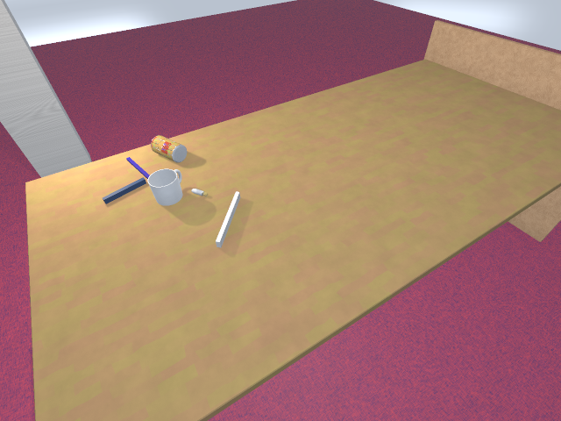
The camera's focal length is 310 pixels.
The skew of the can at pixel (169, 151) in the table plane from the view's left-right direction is 35 degrees.
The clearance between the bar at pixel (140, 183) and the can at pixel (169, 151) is 0.116 meters.
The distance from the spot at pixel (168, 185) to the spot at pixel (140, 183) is 0.175 meters.
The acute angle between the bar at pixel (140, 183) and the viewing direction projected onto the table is 46 degrees.
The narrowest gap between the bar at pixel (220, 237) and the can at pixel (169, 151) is 0.287 meters.
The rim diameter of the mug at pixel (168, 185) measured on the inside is 0.083 meters.
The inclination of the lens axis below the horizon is 45 degrees.
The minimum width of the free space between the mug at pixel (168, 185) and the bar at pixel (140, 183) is 0.075 meters.
